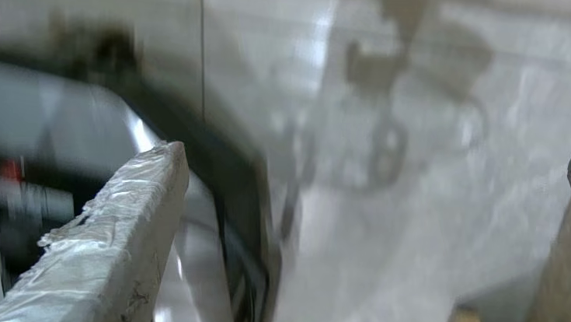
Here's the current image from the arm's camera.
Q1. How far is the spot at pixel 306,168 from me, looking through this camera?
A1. Depth: 77.9 centimeters.

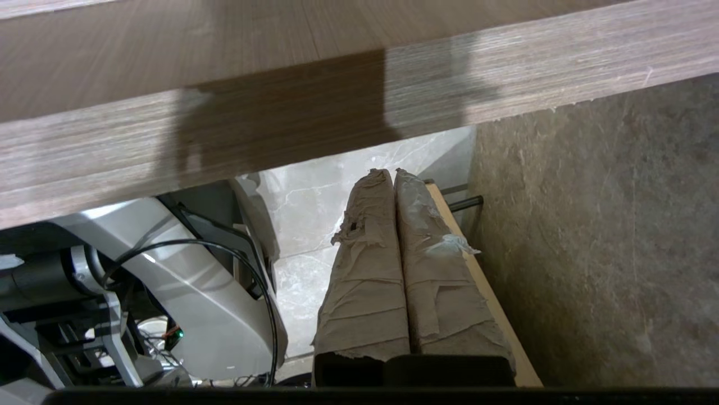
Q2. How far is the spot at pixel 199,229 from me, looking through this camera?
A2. Depth: 45.1 centimeters.

